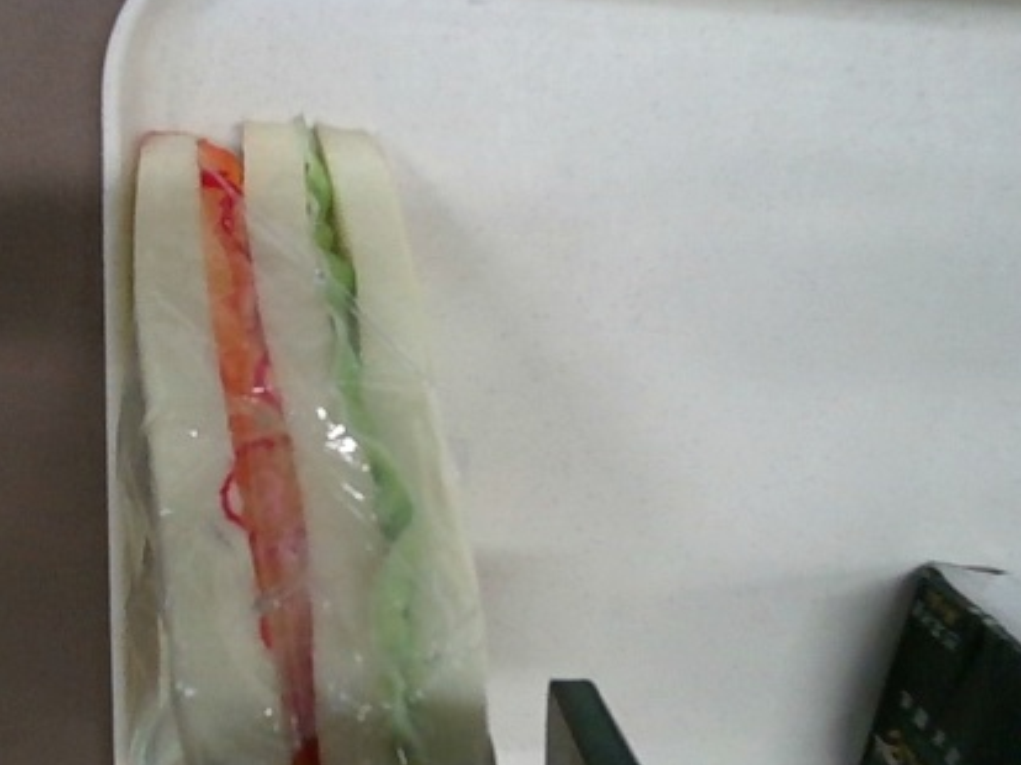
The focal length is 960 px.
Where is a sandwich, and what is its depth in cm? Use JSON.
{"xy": [311, 568], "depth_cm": 13.6}
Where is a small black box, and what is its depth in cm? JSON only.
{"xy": [1019, 748], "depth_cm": 18.9}
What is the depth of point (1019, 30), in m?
0.200
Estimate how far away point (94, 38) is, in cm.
19.4
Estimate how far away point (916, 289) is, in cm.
21.3
